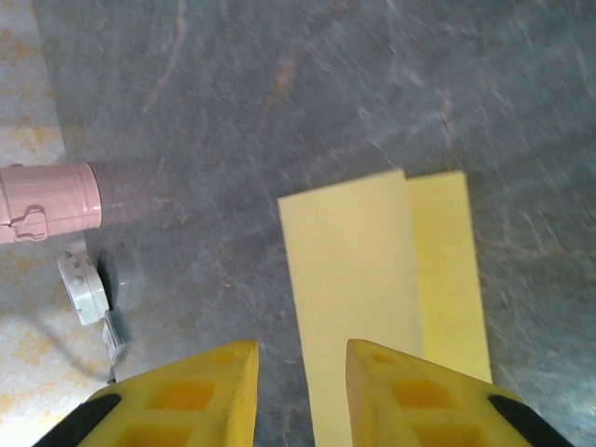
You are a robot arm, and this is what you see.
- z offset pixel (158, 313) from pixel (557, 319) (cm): 27.4
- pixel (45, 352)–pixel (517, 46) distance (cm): 77.4
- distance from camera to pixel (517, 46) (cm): 10.4
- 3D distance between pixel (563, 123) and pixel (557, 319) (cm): 5.8
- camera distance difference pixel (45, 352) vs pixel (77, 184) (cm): 16.5
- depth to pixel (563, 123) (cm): 9.9
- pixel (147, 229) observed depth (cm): 36.0
